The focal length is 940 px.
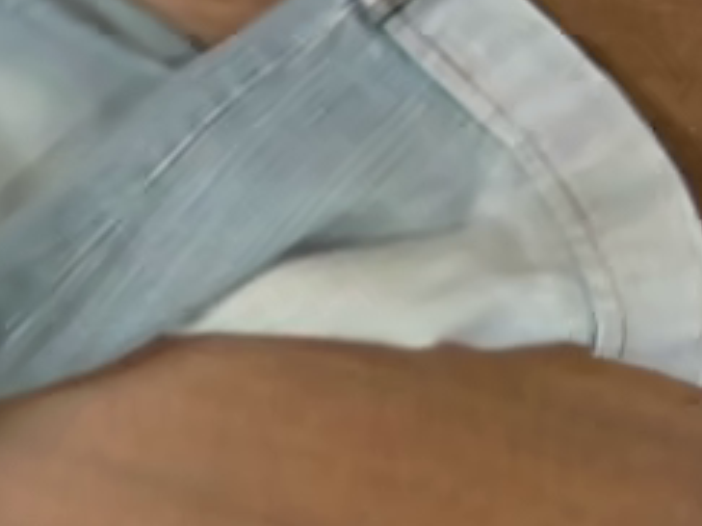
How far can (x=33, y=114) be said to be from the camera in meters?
0.319

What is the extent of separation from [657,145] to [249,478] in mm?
162

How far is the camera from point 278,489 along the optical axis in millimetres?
304

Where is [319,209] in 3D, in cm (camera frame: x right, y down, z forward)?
(-1.1, -1.7, 30.4)

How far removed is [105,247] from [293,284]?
66 millimetres

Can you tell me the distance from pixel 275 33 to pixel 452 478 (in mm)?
153

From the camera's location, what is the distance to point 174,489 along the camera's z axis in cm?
30.8

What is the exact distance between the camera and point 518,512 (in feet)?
0.967

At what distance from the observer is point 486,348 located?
0.977ft

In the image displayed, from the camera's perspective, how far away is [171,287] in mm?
308

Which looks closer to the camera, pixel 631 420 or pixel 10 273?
pixel 631 420

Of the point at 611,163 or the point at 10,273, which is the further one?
the point at 10,273

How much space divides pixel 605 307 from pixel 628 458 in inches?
1.80

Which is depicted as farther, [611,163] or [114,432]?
[114,432]

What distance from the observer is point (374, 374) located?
30.1 centimetres

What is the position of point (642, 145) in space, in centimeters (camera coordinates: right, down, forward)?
(8.5, -3.4, 28.9)

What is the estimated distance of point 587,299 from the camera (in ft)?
0.950

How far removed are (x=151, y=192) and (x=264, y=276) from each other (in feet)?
0.155

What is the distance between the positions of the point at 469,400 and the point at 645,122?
9.9 cm

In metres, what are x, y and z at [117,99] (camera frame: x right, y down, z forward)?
(-0.081, -0.056, 0.315)

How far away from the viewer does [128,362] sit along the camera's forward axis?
312 mm
